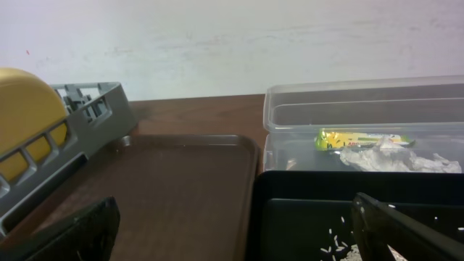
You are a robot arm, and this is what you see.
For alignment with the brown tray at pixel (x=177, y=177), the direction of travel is left.
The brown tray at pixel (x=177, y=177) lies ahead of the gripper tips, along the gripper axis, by 0.231 metres.
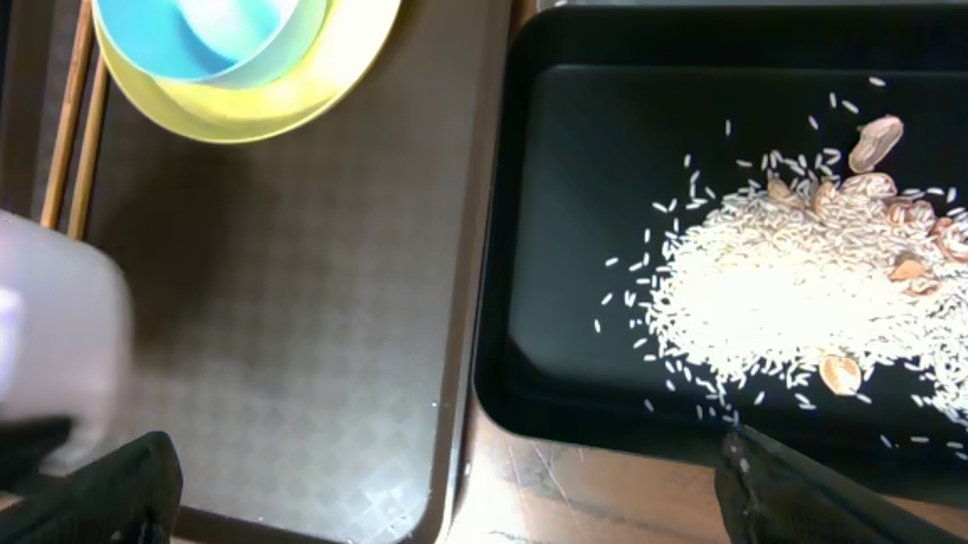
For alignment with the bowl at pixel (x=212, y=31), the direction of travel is left.
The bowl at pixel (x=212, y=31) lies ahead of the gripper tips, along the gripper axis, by 0.262 metres.
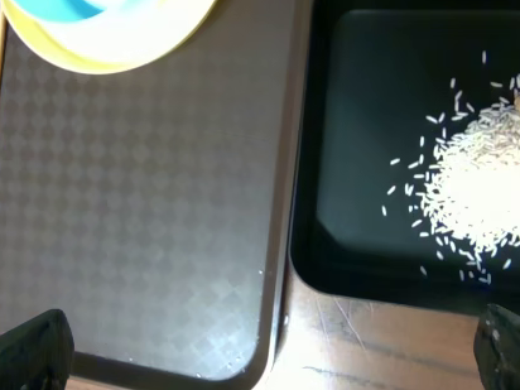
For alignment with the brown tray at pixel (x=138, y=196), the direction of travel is left.
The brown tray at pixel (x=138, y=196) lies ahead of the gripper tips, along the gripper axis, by 0.197 metres.
